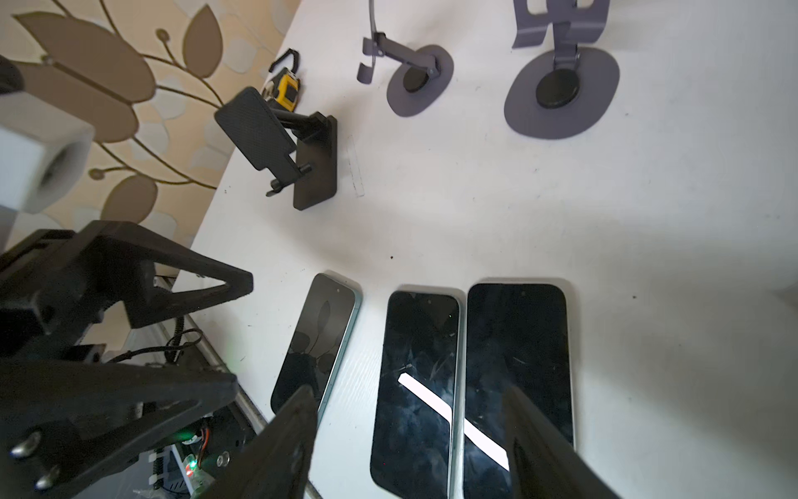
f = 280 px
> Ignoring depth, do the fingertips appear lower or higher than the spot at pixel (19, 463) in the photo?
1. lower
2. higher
2. higher
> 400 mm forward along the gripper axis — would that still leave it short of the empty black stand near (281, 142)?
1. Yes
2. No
2. No
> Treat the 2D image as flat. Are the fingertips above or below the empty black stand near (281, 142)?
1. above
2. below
2. below
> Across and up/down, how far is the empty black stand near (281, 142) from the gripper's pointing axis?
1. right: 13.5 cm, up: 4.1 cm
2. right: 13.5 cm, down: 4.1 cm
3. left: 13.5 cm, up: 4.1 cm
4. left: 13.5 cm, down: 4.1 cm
3. left: 13.5 cm, up: 4.1 cm
